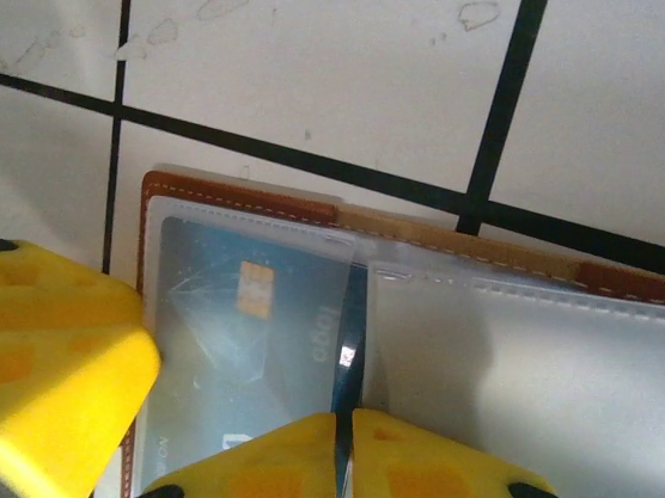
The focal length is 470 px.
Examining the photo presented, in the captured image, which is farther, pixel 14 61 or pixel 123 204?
pixel 14 61

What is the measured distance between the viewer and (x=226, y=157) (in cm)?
10.9

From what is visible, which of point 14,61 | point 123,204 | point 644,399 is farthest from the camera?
point 14,61

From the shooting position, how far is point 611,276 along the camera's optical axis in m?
0.069

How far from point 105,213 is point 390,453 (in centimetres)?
10.7

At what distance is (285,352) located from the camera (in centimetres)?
9.2

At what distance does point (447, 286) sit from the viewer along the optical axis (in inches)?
2.76

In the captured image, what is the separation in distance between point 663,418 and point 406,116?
60 mm

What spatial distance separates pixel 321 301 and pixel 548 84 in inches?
2.02

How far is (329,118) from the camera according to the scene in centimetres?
9.3

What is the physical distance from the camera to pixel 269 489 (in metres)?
0.065

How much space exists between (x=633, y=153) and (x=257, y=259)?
0.067 metres

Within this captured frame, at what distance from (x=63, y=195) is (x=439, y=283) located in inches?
5.00

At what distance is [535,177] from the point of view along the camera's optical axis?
0.075 metres

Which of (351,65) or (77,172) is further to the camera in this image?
(77,172)

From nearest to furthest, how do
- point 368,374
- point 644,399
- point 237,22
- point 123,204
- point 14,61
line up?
point 644,399 → point 368,374 → point 237,22 → point 123,204 → point 14,61

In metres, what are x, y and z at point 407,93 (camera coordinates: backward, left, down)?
(-0.084, -0.013, -0.027)

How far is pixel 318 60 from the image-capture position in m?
0.093

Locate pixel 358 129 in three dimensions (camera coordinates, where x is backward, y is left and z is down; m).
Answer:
(-0.090, -0.005, -0.023)

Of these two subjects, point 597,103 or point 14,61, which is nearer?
point 597,103

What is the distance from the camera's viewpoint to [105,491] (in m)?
0.155

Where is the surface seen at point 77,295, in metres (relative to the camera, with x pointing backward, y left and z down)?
(-0.109, 0.060, 0.011)
